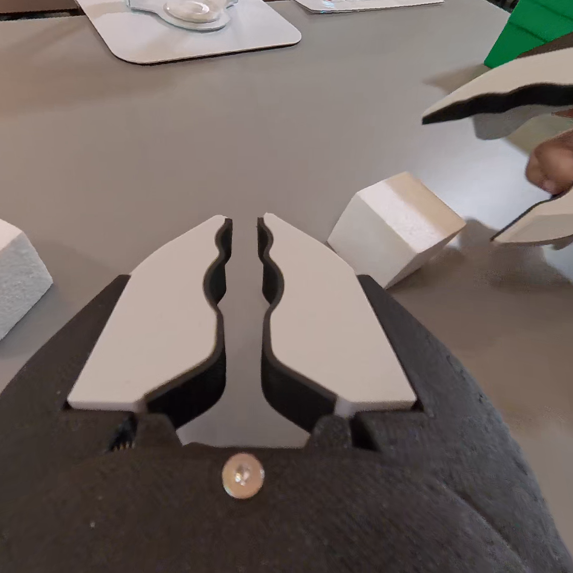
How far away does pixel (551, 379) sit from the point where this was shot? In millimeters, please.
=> Roughly 231 mm
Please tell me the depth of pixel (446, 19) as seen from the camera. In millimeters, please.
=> Roughly 517 mm
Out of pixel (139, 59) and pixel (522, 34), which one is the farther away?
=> Pixel (522, 34)
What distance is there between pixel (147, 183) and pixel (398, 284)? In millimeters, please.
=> Roughly 185 mm
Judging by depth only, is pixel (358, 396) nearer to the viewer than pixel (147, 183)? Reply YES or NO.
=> YES
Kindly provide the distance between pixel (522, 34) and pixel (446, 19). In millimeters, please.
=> Roughly 165 mm
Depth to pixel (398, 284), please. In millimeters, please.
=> Roughly 238 mm
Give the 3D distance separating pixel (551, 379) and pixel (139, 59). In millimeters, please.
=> Roughly 402 mm
